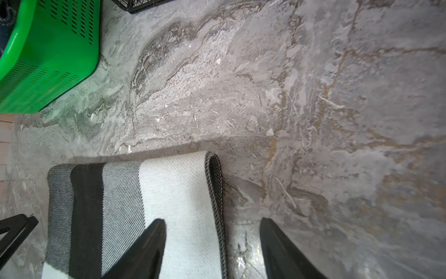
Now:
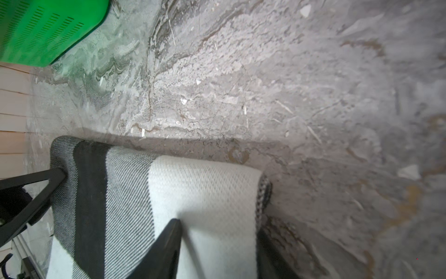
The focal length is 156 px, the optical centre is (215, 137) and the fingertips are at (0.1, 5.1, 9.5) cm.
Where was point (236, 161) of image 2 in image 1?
[193, 150]
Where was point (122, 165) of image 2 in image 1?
[117, 172]
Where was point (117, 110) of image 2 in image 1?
[106, 136]
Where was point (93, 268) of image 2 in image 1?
[90, 271]
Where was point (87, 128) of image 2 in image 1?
[79, 156]
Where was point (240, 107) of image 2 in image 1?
[192, 116]
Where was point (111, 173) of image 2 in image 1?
[108, 181]
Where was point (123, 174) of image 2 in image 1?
[118, 178]
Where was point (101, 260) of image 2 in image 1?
[98, 260]
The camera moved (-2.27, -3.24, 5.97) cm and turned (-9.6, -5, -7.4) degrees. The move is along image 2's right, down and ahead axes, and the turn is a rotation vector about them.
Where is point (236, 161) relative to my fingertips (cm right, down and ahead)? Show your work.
In image 1: (193, 150)
Lens distortion: small
Corrected for the turn = (193, 150) rotated by (9.6, 5, 7.4) degrees = (207, 122)
Disparity in y = 122 - 161 = -39 px
Pixels from centre = 122 - 137 = -15 px
Depth = (focal length · move down - pixels from centre · move ahead) / disparity = (156 · (-3.24) - (-15) · 5.97) / (-39) = (-505.44 - (-89.55)) / (-39) = -415.89 / (-39) = 10.7 cm
Right of the camera ≈ 1.4 cm
Down from the camera ≈ 1.5 cm
Offset = (right, down, depth) - fingertips = (1.4, 1.5, 10.7) - (0.1, 5.1, 9.5) = (1.3, -3.6, 1.2) cm
Is that point where the fingertips would close? no
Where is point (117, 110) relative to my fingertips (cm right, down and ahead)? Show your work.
In image 1: (106, 136)
Lens distortion: small, but non-square pixels can throw off triangulation
Estimated depth ≈ 19.3 cm
Right of the camera ≈ -12.1 cm
Down from the camera ≈ -3.1 cm
Offset = (right, down, depth) - fingertips = (-12.1, -3.1, 19.3) - (0.1, 5.1, 9.5) = (-12.2, -8.2, 9.8) cm
Is that point where the fingertips would close? no
